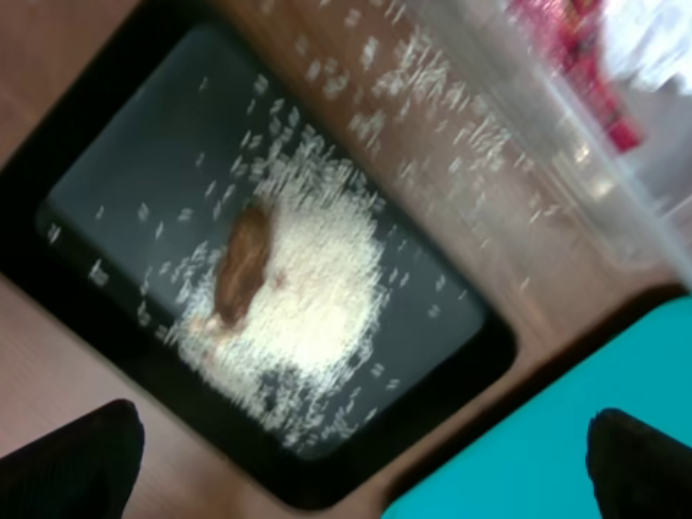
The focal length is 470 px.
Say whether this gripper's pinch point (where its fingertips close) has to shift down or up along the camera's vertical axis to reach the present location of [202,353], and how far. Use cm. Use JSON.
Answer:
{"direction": "down", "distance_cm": 2.8}

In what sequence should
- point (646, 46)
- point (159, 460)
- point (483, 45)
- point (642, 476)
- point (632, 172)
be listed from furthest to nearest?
point (159, 460)
point (632, 172)
point (483, 45)
point (646, 46)
point (642, 476)

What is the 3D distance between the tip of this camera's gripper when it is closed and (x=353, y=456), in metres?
0.257

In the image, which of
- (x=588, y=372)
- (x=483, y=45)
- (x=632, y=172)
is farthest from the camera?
(x=588, y=372)

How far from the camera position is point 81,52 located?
265 millimetres

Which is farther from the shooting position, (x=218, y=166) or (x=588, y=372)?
(x=588, y=372)

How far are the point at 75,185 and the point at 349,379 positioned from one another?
207 millimetres

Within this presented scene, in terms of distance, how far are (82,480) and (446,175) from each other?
24.0 cm

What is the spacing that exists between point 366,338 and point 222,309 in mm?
93

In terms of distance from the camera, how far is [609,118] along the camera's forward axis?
21.7 centimetres

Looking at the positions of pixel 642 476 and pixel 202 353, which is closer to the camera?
pixel 642 476

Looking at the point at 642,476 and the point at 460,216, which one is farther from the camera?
the point at 460,216

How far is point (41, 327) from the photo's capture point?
12.44 inches

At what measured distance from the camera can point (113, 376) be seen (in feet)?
1.062

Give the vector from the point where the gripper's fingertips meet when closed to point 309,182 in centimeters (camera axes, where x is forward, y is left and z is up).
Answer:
(18.3, 2.5, 8.0)

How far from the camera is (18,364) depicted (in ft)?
1.061

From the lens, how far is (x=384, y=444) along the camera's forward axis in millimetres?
322

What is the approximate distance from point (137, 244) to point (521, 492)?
31.8 cm

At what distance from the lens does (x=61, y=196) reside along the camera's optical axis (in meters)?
0.287

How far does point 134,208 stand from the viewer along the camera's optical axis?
0.286m

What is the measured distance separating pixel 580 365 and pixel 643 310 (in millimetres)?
55

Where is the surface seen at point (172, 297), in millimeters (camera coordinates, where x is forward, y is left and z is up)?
(302, 110, -24)

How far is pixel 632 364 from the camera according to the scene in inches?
11.99

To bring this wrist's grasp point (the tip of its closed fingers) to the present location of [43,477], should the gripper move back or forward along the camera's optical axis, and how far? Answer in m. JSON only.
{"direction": "back", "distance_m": 0.026}

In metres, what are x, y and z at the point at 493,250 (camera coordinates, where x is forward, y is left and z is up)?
(0.289, -0.093, 0.006)

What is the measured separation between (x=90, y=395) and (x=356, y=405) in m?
0.184

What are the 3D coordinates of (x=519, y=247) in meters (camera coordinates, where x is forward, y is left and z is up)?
(0.288, -0.109, 0.008)
